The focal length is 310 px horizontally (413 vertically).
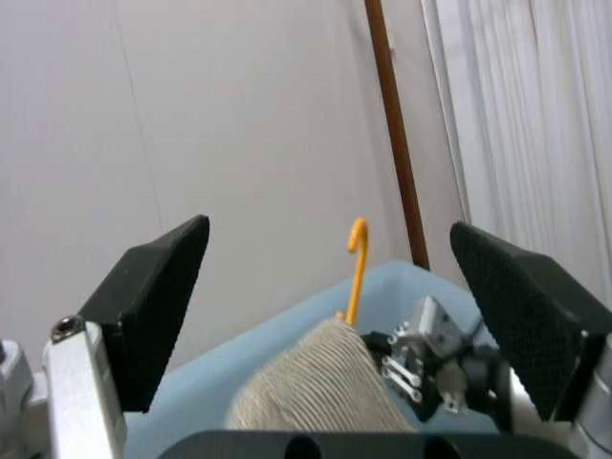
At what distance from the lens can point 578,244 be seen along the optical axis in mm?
890
